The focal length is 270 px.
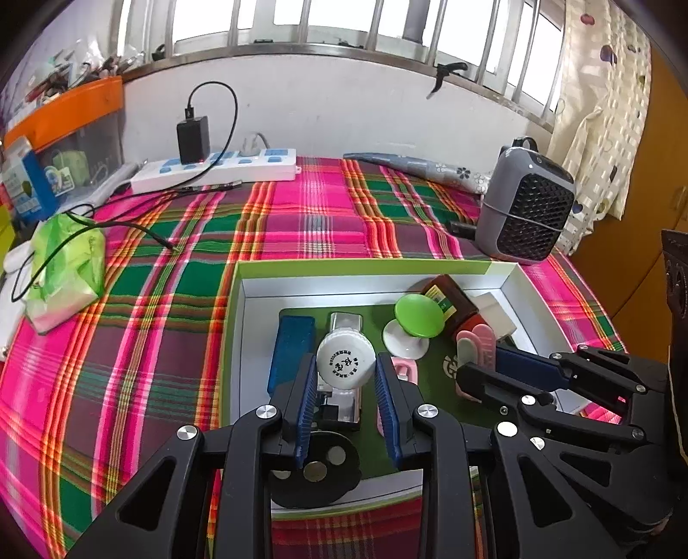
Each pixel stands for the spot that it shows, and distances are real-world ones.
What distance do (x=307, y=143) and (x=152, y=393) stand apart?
20.91 inches

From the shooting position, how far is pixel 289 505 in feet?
0.298

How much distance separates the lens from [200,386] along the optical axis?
136 millimetres

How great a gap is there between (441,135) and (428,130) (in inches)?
1.51

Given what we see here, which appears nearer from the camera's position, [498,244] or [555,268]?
[498,244]

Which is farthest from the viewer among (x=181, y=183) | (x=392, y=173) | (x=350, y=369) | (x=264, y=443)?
(x=392, y=173)

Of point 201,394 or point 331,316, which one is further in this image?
point 331,316

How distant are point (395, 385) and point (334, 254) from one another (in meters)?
0.159

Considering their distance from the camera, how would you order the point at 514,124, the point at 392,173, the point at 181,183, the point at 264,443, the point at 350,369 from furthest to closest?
1. the point at 514,124
2. the point at 392,173
3. the point at 181,183
4. the point at 350,369
5. the point at 264,443

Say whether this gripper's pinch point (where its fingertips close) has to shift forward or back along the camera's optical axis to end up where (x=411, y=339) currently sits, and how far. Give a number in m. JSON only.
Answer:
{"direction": "forward", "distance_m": 0.039}

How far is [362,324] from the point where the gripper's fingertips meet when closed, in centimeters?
4.8

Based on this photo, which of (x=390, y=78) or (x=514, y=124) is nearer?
(x=390, y=78)

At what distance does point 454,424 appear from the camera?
0.069m

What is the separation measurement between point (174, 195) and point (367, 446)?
35.9 cm

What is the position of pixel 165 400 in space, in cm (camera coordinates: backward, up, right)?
(-12.4, -6.5, -10.7)

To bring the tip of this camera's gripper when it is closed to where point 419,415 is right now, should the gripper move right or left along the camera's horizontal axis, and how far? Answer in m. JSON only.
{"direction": "right", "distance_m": 0.025}

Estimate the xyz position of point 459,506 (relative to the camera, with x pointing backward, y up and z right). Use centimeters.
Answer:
(-4.0, -4.8, 2.6)

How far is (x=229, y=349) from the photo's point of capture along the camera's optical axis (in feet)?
0.426

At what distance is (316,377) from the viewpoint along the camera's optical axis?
11.1 centimetres

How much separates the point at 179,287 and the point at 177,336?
4.7 cm

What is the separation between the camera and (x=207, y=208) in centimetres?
26.5

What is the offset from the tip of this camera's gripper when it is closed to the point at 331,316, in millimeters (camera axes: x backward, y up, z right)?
(-44, 19, -8)

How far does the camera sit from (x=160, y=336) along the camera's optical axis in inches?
5.97

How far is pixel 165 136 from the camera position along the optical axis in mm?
398

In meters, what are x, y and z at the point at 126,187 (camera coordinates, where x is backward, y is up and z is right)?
(-0.296, 0.169, -0.350)

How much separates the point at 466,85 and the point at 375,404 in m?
0.667

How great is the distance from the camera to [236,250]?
0.221 metres
